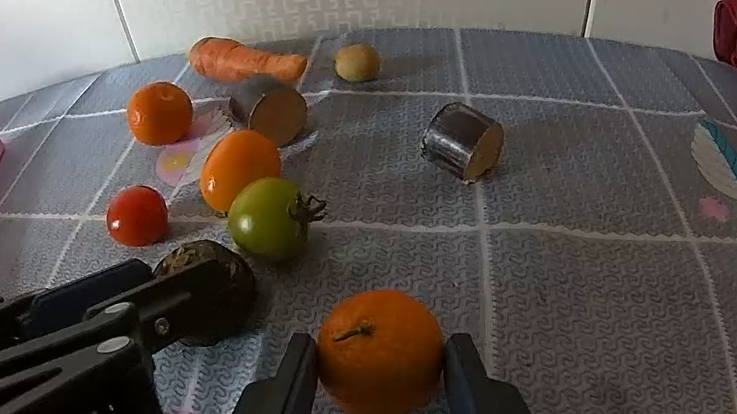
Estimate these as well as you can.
Operator: If x-coordinates increased from the right edge toward the left edge, would the small yellowish fruit located at (355, 63) have a lower x-coordinate than the carrot?
Robot: yes
Operator: If both were identical tools, which would look smaller to this wrist camera, the green tomato located at (269, 216) or the carrot?
Robot: the carrot
Operator: Rotate this picture by 180°. Which side is the small yellowish fruit located at (355, 63) on relative to the carrot, left or right?
Robot: left
Operator: If the arm picks up objects in order from the right of the image to the left, which does it grab first, the red tomato located at (135, 213) or the green tomato located at (269, 216)?
Robot: the green tomato
Operator: If a horizontal line swept up the image from its bottom edge, which would it touch first, the carrot or the green tomato located at (269, 216)?
Robot: the green tomato
Operator: After a top-bottom mirror of this image, would the red tomato located at (135, 213) sit in the right or left half?
Robot: left
